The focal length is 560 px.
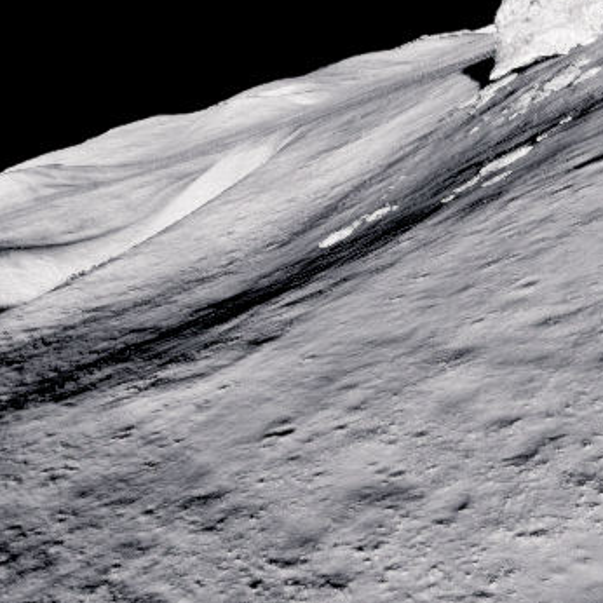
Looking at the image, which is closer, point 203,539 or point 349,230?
point 203,539

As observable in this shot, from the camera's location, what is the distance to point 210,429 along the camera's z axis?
48.6 feet

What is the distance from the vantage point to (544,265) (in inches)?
587

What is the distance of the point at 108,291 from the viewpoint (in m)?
50.1

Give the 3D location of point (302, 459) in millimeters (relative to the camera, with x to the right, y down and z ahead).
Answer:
(-15, 3420, 11772)

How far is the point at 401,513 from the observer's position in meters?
9.29

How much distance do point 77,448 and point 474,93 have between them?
43.7 m

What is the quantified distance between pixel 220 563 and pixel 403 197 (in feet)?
85.5

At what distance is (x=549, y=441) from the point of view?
9.57 meters

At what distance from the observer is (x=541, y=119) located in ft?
102

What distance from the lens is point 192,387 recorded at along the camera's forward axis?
18282 mm

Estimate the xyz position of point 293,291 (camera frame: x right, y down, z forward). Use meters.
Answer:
(-0.47, -0.29, 24.16)

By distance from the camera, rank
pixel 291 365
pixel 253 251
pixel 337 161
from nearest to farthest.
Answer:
pixel 291 365, pixel 253 251, pixel 337 161

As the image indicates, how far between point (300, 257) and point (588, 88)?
52.5ft

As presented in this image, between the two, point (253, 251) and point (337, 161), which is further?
point (337, 161)

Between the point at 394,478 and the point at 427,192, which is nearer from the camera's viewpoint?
the point at 394,478

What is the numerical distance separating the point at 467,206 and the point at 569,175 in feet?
11.4

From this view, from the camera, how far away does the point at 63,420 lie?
20776mm

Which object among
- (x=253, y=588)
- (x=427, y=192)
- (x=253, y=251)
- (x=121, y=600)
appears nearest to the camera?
(x=253, y=588)

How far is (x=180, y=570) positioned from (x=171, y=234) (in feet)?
175

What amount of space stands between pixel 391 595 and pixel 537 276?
928 cm

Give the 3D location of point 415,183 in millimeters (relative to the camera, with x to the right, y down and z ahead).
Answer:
(6212, -6449, 34442)

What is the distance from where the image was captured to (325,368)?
1524 centimetres
